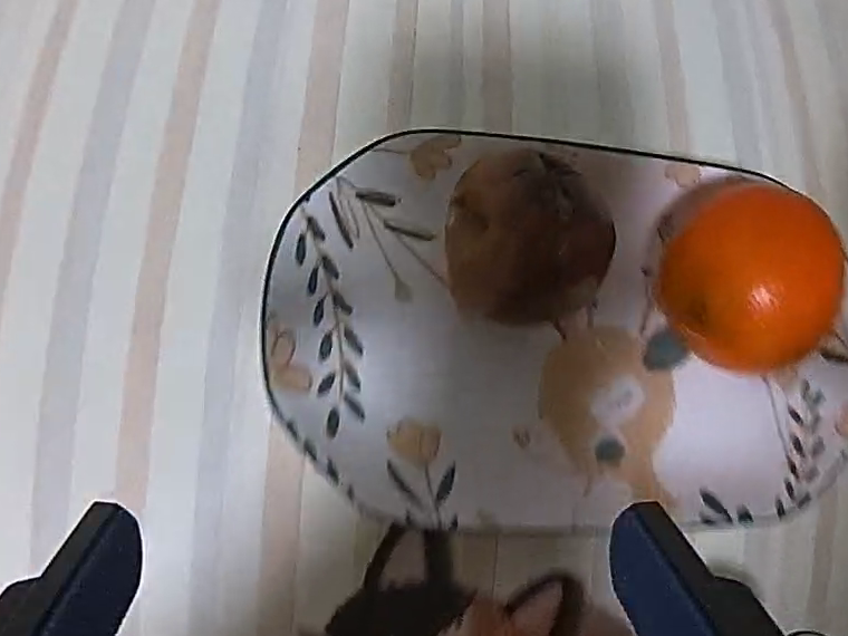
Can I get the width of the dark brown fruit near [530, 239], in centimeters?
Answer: About 6.2 cm.
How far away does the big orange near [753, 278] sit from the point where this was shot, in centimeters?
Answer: About 21.9 cm.
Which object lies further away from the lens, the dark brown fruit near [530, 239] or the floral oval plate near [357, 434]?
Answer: The floral oval plate.
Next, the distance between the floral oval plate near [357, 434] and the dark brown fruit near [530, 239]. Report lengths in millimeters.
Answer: About 100 mm.
